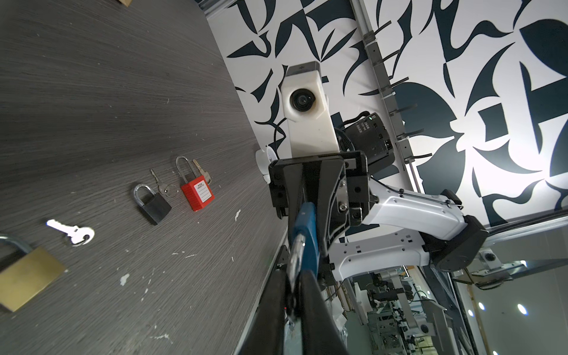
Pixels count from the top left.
(1) Give me the signed offset of the key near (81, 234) from the camera along each of the axes x right, y down, z forward, in centimeters.
Solution: (-20.3, 5.9, 19.2)
(2) pos of the black padlock relative to cam, x right, y down, z forward, in centimeters
Solution: (-17.7, 4.8, 26.1)
